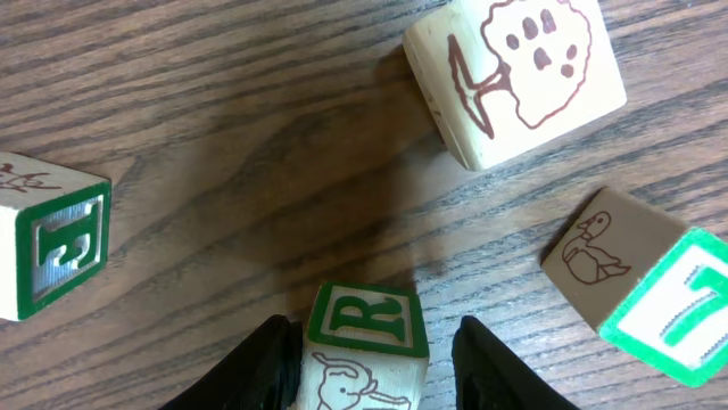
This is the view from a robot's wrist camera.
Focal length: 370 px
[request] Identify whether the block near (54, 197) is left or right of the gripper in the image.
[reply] The block near (54, 197) lies to the gripper's left.
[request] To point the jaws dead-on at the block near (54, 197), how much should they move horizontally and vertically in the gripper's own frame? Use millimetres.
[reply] In the gripper's own frame, pointing the fingers straight at the block near (54, 197) calls for a shift of 74 millimetres left and 35 millimetres up.
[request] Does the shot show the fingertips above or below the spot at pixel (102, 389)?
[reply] In the shot, the fingertips are above the spot at pixel (102, 389).
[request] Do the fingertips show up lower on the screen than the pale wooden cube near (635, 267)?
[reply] Yes.
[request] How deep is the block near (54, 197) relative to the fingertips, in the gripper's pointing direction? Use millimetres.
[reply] The gripper's remaining advance to be level with the block near (54, 197) is 9 millimetres.
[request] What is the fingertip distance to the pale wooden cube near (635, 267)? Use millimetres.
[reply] The distance separating the pale wooden cube near (635, 267) from the fingertips is 65 millimetres.
